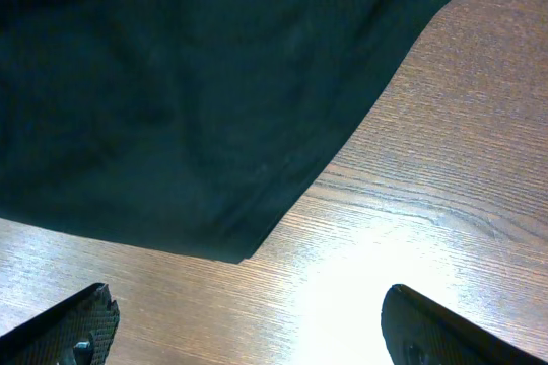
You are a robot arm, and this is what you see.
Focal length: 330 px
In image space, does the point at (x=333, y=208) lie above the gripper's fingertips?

Yes.

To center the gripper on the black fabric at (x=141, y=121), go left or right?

From what I can see, left.

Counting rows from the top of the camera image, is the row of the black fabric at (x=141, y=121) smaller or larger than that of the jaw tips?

The row number is smaller for the black fabric at (x=141, y=121).

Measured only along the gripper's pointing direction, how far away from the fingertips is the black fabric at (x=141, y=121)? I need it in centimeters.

16.0 centimeters along the approach axis.

